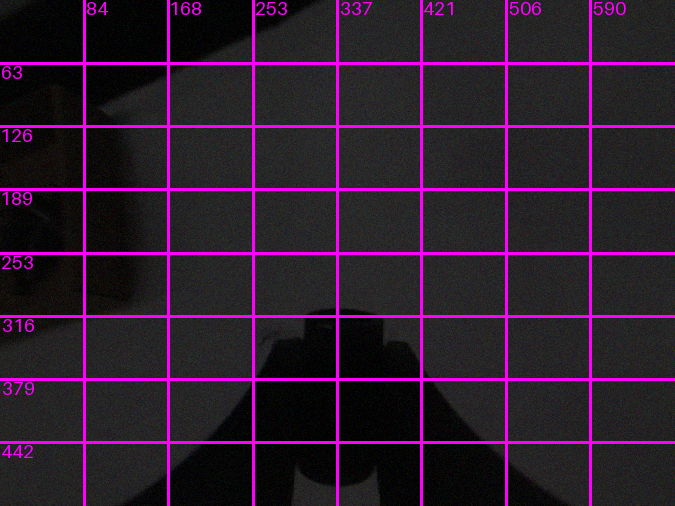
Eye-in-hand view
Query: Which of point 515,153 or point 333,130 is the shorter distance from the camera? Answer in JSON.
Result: {"result": "point 515,153"}
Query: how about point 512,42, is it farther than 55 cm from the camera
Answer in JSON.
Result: {"result": false}
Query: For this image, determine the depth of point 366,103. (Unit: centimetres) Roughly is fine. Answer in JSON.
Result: {"result_cm": 37}
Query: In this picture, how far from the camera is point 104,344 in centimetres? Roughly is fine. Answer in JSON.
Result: {"result_cm": 39}
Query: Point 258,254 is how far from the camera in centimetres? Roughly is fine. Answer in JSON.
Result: {"result_cm": 37}
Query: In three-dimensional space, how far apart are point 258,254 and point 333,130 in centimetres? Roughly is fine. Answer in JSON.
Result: {"result_cm": 10}
